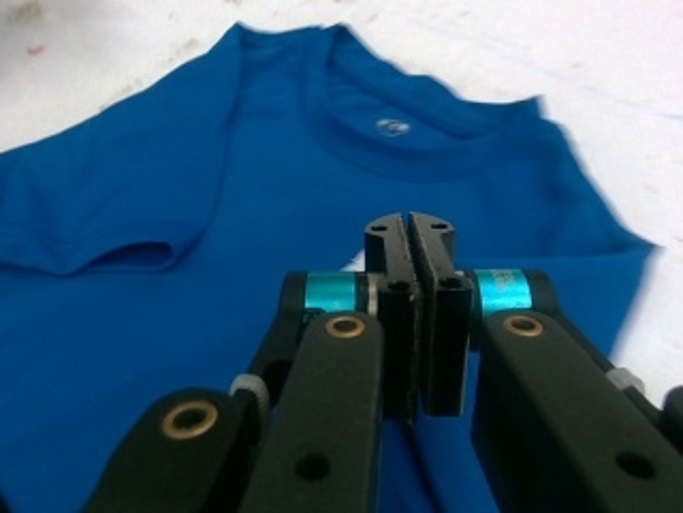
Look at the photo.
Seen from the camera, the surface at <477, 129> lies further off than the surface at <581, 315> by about 2.0in.
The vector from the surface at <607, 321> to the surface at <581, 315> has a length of 0.4in.
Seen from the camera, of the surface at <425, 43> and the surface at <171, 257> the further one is the surface at <425, 43>.
